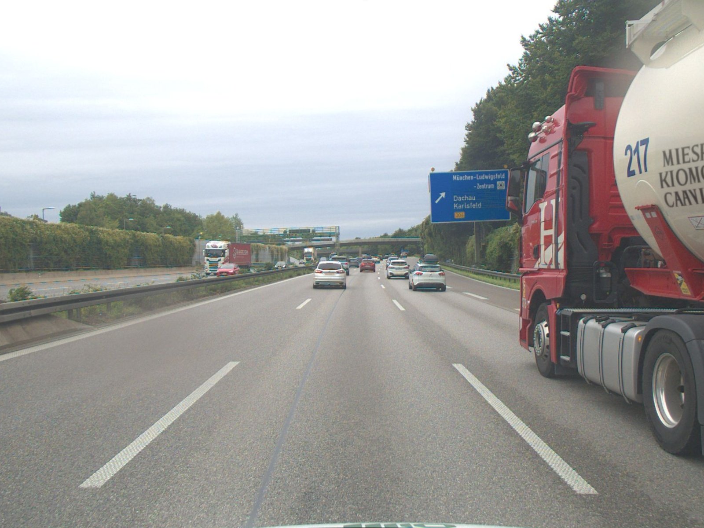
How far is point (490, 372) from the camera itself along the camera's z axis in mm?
10081

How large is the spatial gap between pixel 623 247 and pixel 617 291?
480 mm

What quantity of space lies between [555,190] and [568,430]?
12.8ft

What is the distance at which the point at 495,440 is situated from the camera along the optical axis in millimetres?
6093

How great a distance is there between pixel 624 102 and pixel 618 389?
3165mm

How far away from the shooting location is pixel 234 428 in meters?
6.59

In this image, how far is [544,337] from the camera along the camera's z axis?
32.5 ft

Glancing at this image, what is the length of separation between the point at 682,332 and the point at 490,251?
2414 inches

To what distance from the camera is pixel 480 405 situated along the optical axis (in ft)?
25.5

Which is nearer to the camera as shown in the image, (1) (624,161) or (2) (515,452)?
(2) (515,452)

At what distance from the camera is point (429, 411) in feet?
24.3

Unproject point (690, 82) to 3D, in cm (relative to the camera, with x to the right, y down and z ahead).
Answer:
(270, -137, 561)

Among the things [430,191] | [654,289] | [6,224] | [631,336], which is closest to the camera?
[631,336]

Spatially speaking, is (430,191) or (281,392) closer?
(281,392)

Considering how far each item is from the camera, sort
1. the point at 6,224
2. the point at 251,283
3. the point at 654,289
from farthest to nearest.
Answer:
the point at 6,224 > the point at 251,283 > the point at 654,289

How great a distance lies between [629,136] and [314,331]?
9.12m

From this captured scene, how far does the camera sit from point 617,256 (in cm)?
803

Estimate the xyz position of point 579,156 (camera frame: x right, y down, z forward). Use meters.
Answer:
(2.72, -1.23, 8.44)

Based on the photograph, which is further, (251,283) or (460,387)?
(251,283)

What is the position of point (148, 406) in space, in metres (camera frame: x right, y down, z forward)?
(-2.13, 1.43, 7.49)

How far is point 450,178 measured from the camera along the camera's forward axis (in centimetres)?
7293

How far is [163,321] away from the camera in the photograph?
712 inches

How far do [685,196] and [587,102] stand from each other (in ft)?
9.53
